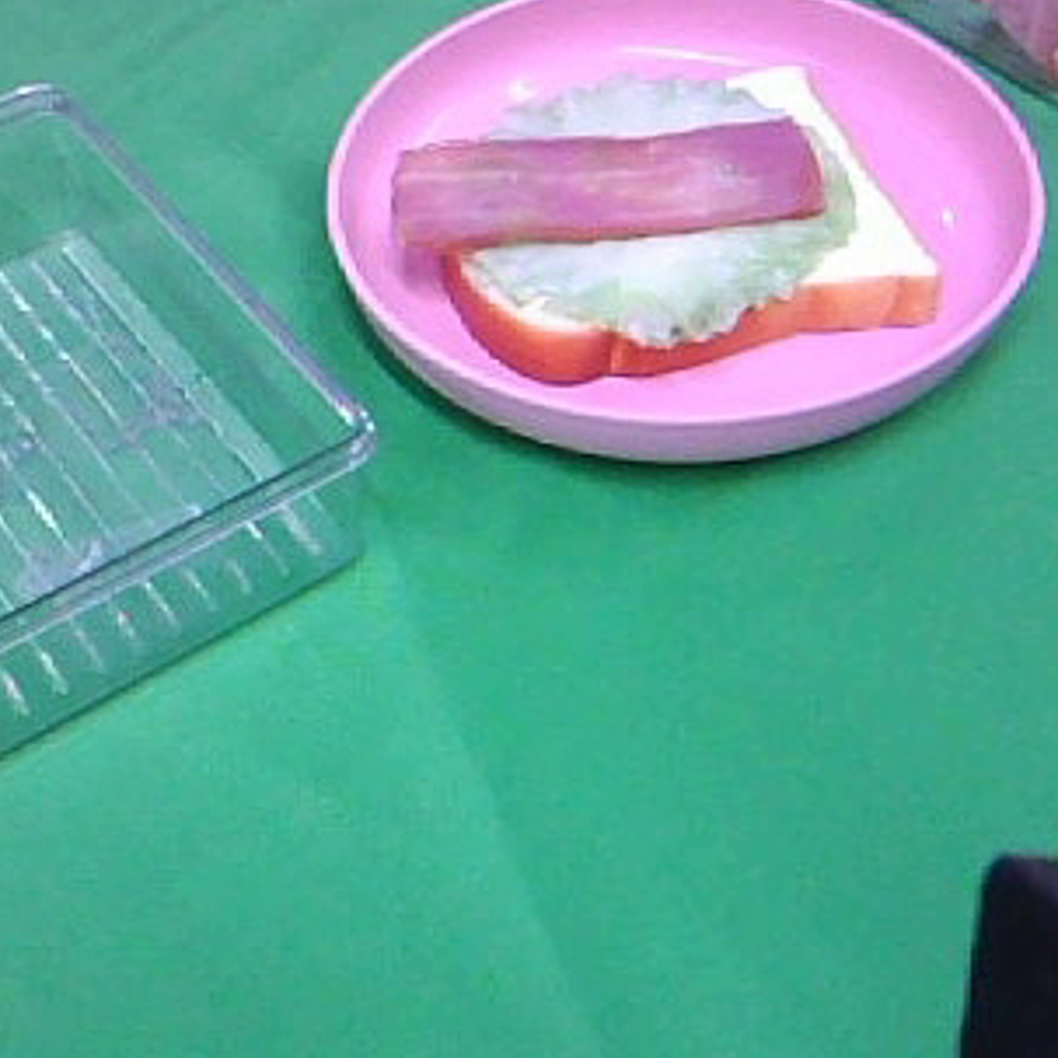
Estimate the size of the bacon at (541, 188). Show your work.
True size ≈ 12.6 cm
Edge pixels: (392, 200), (820, 168)
Size in the image = √((820 - 392)² + (200 - 168)²) = 429 px
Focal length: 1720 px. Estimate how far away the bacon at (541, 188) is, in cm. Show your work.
Depth = focal length · true size / size in the image = 1720 · 12.6 / 429 = 50.5 cm
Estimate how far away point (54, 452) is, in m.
0.50
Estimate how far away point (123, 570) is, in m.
0.41
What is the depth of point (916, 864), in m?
0.40
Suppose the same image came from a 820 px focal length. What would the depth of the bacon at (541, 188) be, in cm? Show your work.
Depth = focal length · true size / size in the image = 820 · 12.6 / 429 = 24.1 cm
